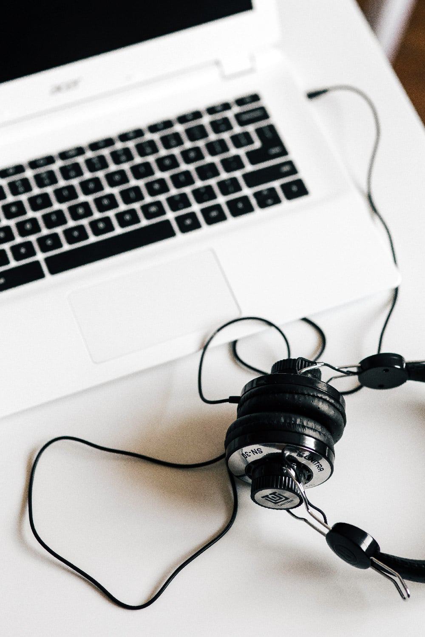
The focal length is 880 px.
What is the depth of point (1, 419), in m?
0.613
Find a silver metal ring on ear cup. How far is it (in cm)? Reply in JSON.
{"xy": [296, 452], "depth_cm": 53.5}
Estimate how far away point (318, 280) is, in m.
0.622
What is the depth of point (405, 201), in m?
0.663
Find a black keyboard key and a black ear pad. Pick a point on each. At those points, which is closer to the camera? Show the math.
Black keyboard key: at (109, 247), depth ≈ 63.0 cm
Black ear pad: at (295, 405), depth ≈ 54.0 cm
Comparison: 54.0 < 63.0
Closer to the camera: black ear pad
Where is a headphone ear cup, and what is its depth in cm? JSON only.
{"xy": [276, 427], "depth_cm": 53.2}
